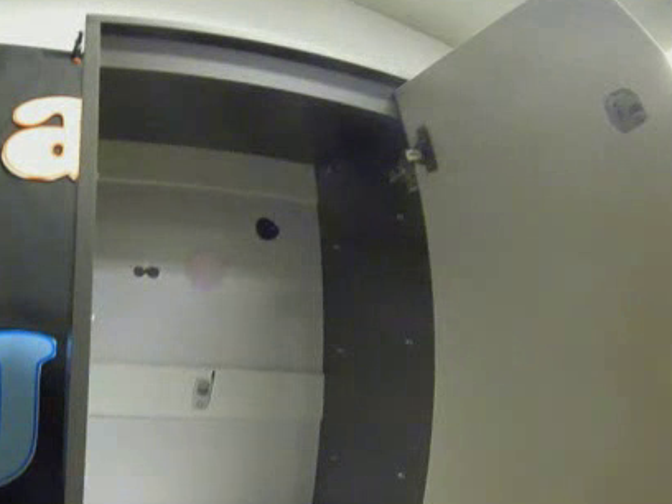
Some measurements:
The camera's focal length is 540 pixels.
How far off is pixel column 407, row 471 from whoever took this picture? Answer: 0.545 m
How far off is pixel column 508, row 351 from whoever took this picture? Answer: 0.465 m
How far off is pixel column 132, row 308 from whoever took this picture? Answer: 0.650 m
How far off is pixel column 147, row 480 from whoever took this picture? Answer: 0.590 m
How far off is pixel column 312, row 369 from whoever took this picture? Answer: 0.769 m
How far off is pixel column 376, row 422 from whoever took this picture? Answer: 0.623 m
